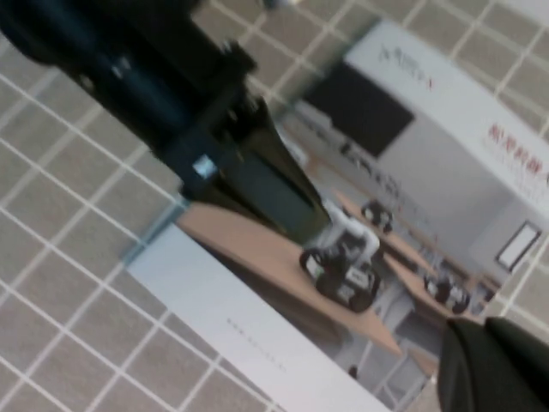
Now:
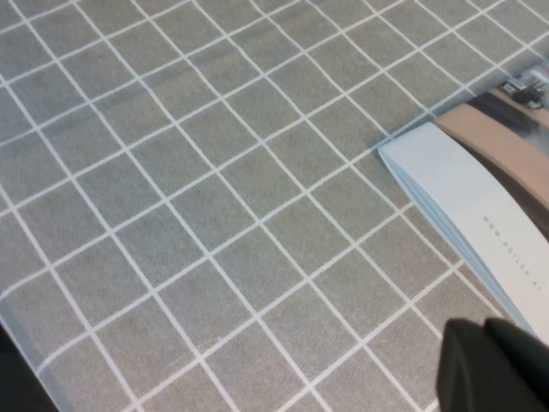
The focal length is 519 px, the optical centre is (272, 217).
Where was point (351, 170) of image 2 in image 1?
[106, 291]
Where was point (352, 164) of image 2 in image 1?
[107, 284]
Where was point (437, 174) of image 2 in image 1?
[183, 287]
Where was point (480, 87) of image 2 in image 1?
hidden
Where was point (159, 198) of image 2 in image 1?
out of view
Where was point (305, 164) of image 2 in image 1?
[62, 300]
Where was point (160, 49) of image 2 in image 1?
out of view
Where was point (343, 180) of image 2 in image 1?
[102, 307]
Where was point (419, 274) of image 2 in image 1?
[186, 384]
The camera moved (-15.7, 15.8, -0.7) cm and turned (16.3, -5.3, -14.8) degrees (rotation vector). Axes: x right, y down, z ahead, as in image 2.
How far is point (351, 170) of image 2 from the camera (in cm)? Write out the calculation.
In image 1: (106, 291)
Lens distortion: small
With the camera's turn undone = (106, 291) rotated by (-16.3, 5.3, 14.8) degrees = (114, 404)
Parallax in x = 114 - 351 = -237 px
Pixels from centre = 114 - 272 = -158 px
Depth = (focal length * move right - pixels from centre * move ahead) / parallax = (519 * (-15.7) - (-158) * (-0.7)) / (-237) = (-8148.3 - 110.6) / (-237) = -8258.9 / (-237) = 34.8 cm
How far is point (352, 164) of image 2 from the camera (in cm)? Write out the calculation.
In image 1: (107, 284)
Lens distortion: small
With the camera's turn undone = (107, 284) rotated by (-16.3, 5.3, 14.8) degrees = (117, 397)
Parallax in x = 117 - 352 = -235 px
Pixels from centre = 117 - 272 = -155 px
Depth = (focal length * move right - pixels from centre * move ahead) / parallax = (519 * (-15.7) - (-155) * (-0.7)) / (-235) = (-8148.3 - 108.5) / (-235) = -8256.8 / (-235) = 35.1 cm
